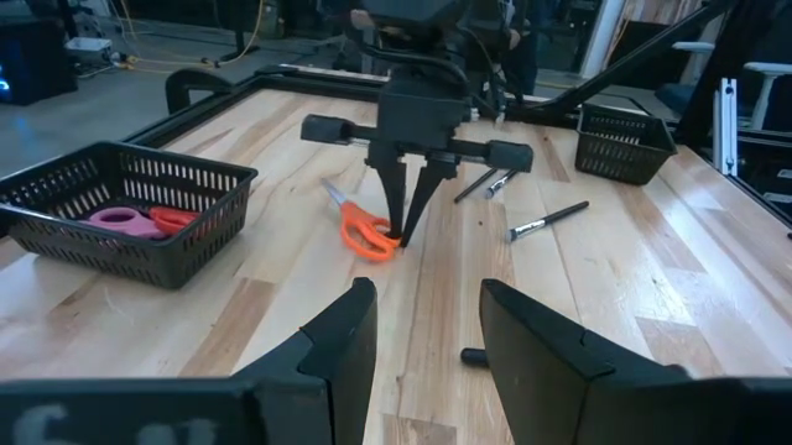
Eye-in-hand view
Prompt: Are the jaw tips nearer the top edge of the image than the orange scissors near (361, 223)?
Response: no

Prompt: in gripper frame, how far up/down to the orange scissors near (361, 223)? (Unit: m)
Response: down by 0.064 m

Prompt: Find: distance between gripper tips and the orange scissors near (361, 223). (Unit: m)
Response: ~0.252 m

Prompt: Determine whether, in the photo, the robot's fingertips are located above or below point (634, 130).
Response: below

